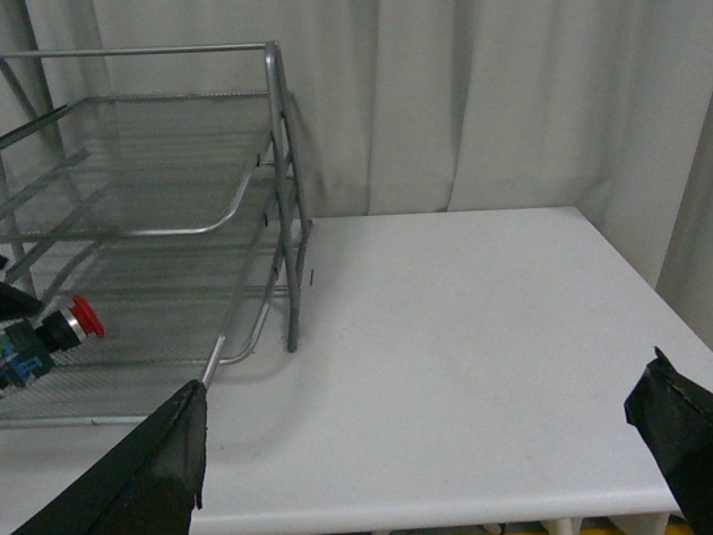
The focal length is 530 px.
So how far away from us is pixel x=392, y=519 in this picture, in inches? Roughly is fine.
14 inches
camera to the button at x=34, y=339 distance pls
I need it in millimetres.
351 millimetres
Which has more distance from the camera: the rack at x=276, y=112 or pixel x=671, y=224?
Pixel x=671, y=224
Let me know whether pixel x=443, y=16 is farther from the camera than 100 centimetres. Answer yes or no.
No
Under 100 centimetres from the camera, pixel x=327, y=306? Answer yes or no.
Yes
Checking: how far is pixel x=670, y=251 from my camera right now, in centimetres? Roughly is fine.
74 centimetres
